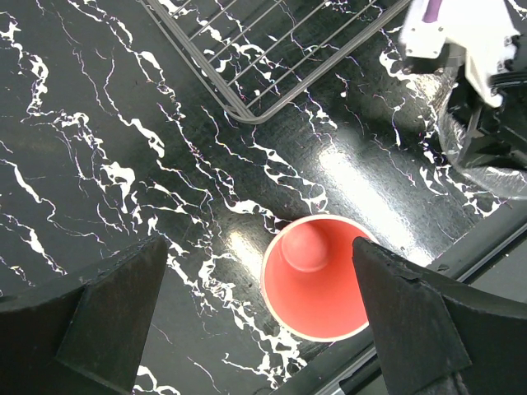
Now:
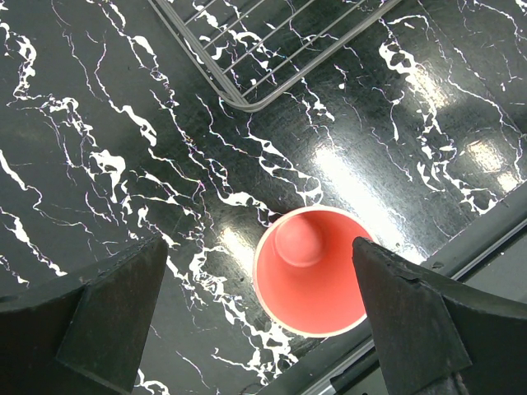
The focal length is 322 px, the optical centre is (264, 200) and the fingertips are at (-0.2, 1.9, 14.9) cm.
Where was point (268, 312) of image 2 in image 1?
[276, 317]
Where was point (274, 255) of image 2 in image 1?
[281, 261]
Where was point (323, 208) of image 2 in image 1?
[328, 217]
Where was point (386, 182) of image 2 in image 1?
[389, 187]
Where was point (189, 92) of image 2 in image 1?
[195, 104]
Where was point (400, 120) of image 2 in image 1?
[402, 126]
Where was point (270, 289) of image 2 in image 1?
[278, 294]
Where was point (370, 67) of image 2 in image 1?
[370, 75]
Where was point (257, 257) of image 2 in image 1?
[265, 264]
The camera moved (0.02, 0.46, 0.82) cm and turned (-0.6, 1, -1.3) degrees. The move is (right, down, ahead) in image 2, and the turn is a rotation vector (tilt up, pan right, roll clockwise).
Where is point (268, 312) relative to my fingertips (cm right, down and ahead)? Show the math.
Match in image 1: (276, 317)
Lens distortion: small
Corrected for the turn = (276, 317) rotated by (0.6, -1, 1.3) degrees = (268, 313)
Shift in y = 313 - 312 = 1 px, too small to triangulate
Depth ~ 21.1 cm
Right of the camera = (x - centre x) * depth / focal length = (268 - 264) * 21.1 / 322 = 0.3 cm
Down from the camera = (y - centre y) * depth / focal length = (312 - 200) * 21.1 / 322 = 7.3 cm
Offset = (right, down, depth) - fingertips = (0.3, 7.3, 21.1) - (-0.2, 1.9, 14.9) = (0.5, 5.4, 6.2) cm
Between the fingers? no
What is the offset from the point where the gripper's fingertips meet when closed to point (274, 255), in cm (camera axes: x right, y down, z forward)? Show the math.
Match in image 1: (281, 261)
Lens distortion: small
Corrected for the turn = (281, 261) rotated by (0.6, -1, 1.3) degrees = (274, 258)
Shift in y = 258 - 255 = 3 px, too small to triangulate
Depth ~ 32.0 cm
Right of the camera = (x - centre x) * depth / focal length = (274 - 264) * 32.0 / 322 = 1.0 cm
Down from the camera = (y - centre y) * depth / focal length = (255 - 200) * 32.0 / 322 = 5.5 cm
Offset = (right, down, depth) - fingertips = (1.0, 5.5, 32.0) - (-0.2, 1.9, 14.9) = (1.2, 3.6, 17.1) cm
Between the fingers? no
